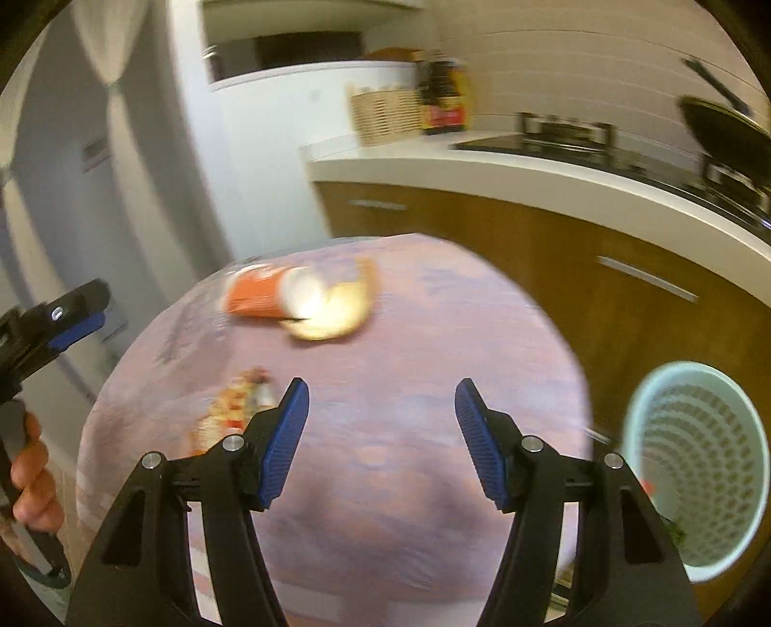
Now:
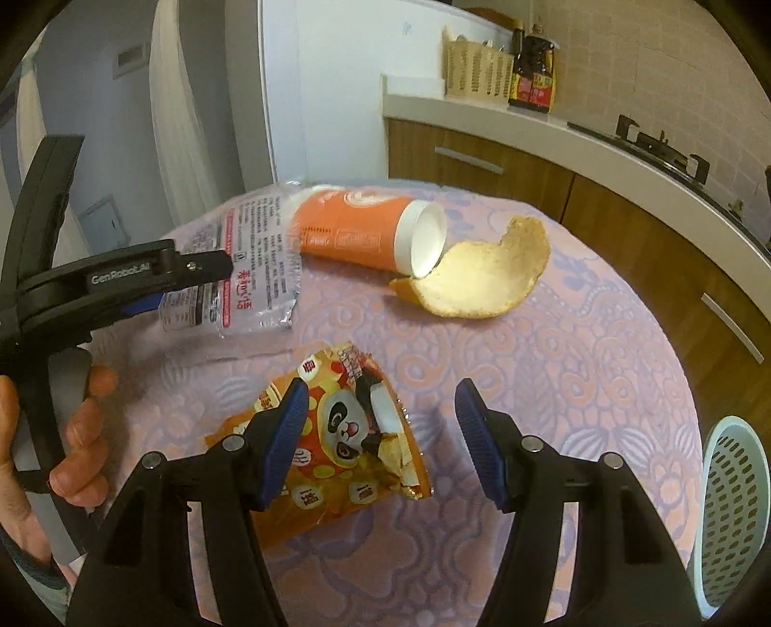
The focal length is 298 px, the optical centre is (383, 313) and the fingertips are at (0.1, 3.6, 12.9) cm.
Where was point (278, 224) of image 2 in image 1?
[216, 303]
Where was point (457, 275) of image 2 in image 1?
[329, 310]
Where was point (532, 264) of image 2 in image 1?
[368, 291]
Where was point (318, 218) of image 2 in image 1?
[240, 292]
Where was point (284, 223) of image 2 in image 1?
[220, 298]
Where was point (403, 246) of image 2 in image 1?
[285, 301]
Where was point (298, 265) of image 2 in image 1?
[226, 326]
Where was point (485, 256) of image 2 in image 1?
[346, 292]
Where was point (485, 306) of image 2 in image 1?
[343, 327]
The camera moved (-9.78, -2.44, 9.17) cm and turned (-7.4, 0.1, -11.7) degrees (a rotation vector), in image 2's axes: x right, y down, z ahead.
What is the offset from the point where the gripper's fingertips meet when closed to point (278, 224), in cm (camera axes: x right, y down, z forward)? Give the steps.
Same point in image 1: (216, 303)
Lens distortion: too large to triangulate
Depth ≈ 18.2 cm
Right of the camera ≈ -6.9 cm
Down from the camera ≈ -5.9 cm
From the fingertips = (right, down, depth) − fingertips = (-6.9, -5.9, 18.2) − (0.1, 3.6, 12.9) = (-7.0, -9.5, 5.3) cm
Would the fingertips close on that exact spot? no
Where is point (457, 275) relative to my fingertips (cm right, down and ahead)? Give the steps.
Same point in image 1: (329, 310)
Lens distortion: small
Corrected for the turn = (329, 310) rotated by (7.4, -0.1, 11.7) degrees = (334, 260)
Shift in x = 334 − 457 = -123 px
Pixels from centre = 334 − 383 = -49 px
Depth = (focal length × move right − pixels from centre × move ahead) ÷ shift = (298 × (-9.78) − (-49) × 9.17) ÷ (-123) = (-2914.44 − (-449.33)) ÷ (-123) = -2465.11 ÷ (-123) = 20.0 cm
Right of the camera ≈ 5.1 cm
Down from the camera ≈ -2.7 cm
From the fingertips = (right, down, depth) − fingertips = (5.1, -2.7, 20.0) − (0.1, 3.6, 12.9) = (5.0, -6.3, 7.1) cm
Would the fingertips close on that exact spot? no
